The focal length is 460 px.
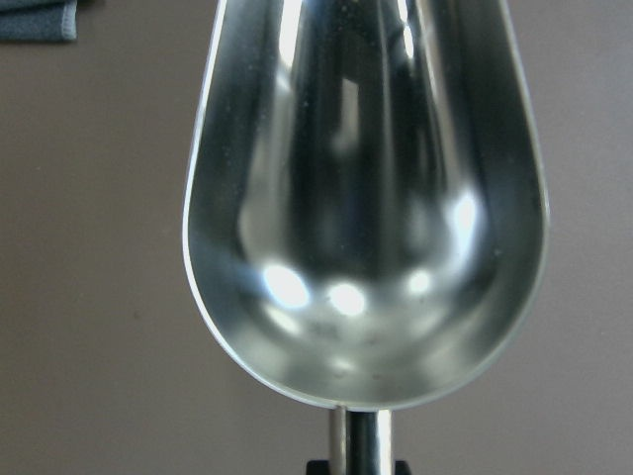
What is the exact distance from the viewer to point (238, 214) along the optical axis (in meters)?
0.115

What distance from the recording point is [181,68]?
0.261 m

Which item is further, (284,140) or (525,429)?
(525,429)

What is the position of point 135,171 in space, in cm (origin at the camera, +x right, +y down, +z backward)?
(-10.5, -3.7, -26.5)

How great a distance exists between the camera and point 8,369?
0.271 metres

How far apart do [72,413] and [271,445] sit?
4.79 inches

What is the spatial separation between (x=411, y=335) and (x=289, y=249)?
3.8cm

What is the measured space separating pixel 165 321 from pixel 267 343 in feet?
0.624

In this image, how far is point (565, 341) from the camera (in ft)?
0.931

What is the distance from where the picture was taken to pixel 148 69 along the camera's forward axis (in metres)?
0.260

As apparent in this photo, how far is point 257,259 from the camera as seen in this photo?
0.116 m

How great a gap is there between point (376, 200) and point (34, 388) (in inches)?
10.07

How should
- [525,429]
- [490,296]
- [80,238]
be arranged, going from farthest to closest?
[525,429] > [80,238] > [490,296]

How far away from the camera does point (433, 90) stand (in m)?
0.137

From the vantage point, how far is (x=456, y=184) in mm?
129

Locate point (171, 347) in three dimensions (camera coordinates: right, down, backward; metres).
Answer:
(-0.088, 0.067, -0.274)

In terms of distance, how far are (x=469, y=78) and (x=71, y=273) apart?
9.47 inches

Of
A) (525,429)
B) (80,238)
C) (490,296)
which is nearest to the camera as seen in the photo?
(490,296)

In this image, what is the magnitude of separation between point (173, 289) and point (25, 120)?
5.01 inches

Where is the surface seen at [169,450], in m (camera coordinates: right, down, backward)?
(-0.091, 0.131, -0.279)

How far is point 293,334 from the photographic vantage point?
0.352 ft

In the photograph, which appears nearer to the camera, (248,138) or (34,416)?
(248,138)

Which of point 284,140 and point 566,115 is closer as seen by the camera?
point 284,140
